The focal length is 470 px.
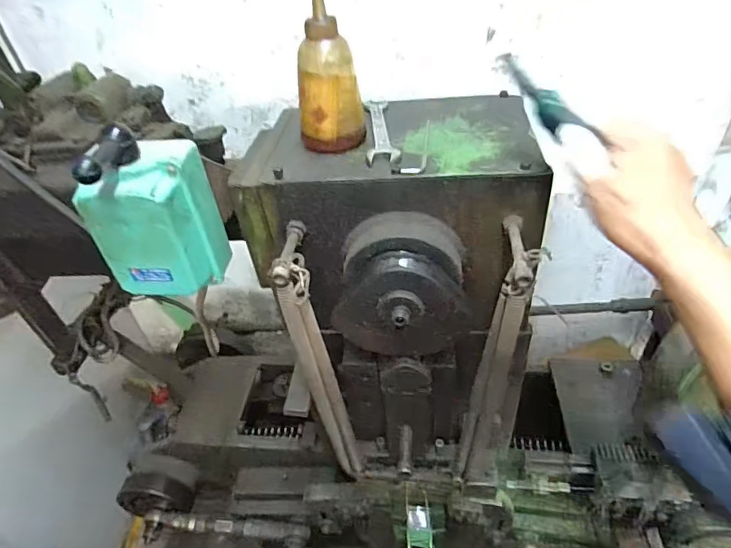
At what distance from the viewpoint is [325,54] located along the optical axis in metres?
0.442

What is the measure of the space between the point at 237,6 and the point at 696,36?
2.892 ft

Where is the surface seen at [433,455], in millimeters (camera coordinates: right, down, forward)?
(88, 235, 615)

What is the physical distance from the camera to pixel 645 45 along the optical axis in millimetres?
940

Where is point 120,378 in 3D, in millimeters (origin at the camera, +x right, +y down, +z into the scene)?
(-713, 305, 1382)

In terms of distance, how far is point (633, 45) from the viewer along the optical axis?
3.097 feet

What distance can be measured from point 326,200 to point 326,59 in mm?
131

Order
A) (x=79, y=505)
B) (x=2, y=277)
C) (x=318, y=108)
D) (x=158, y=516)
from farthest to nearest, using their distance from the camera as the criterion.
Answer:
1. (x=79, y=505)
2. (x=158, y=516)
3. (x=2, y=277)
4. (x=318, y=108)

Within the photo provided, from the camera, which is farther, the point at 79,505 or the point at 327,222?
the point at 79,505

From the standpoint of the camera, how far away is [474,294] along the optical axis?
493 millimetres

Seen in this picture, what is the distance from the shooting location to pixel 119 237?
394 millimetres

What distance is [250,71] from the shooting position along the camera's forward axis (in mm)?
947

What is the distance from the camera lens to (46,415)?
3.671ft

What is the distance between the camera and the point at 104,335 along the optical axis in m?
0.791

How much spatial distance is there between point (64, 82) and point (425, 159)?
1.448ft

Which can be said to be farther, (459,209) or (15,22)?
(15,22)

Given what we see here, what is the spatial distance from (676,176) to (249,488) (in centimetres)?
76.4

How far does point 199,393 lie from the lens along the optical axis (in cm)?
84.9

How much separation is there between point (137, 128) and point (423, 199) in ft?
1.129

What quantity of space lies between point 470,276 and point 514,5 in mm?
653

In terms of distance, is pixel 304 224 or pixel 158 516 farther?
pixel 158 516

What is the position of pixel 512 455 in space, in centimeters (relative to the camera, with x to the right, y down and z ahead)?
(22.6, 27.8, 72.6)

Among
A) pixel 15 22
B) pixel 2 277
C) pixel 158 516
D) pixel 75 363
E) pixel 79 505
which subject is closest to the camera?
pixel 2 277
